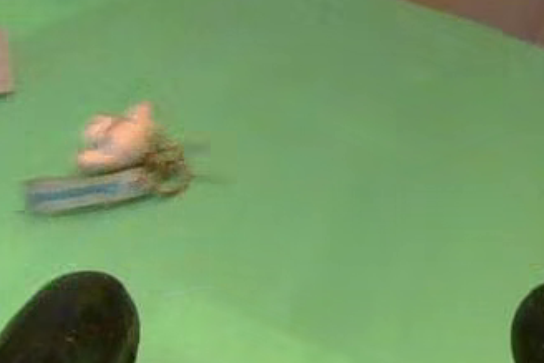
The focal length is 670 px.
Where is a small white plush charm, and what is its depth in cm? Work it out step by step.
Pixel: (118, 143)
Edges: (86, 147), (155, 130)
Span in pixels = sqrt((155 - 86)^2 + (147 - 130)^2) = 71 px
Physical span: about 4.0 cm
Distance = focal length * physical span / span in pixels = 670 * 4.0 / 71 = 37.7 cm
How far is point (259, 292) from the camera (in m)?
0.351
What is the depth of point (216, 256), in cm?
36.1
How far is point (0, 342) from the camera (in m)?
0.078
